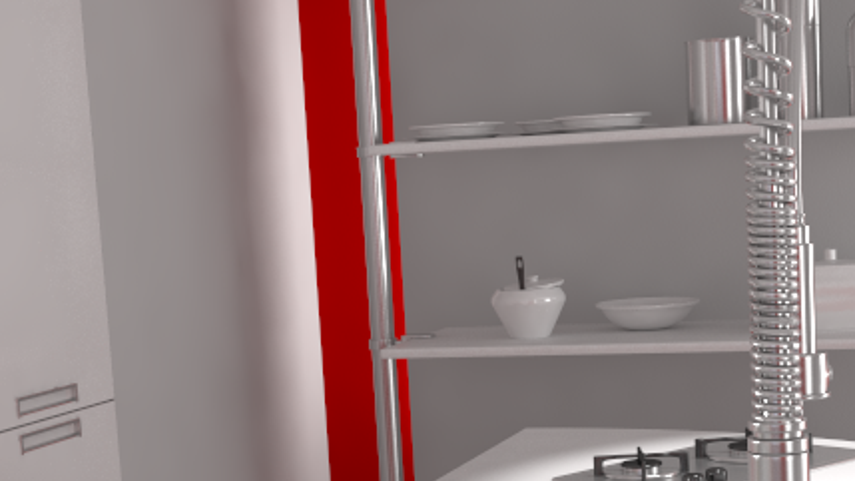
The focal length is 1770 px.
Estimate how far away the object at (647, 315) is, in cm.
461.7
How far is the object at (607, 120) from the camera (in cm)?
436.4
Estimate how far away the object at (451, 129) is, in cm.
449.1
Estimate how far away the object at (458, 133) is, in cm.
449.3
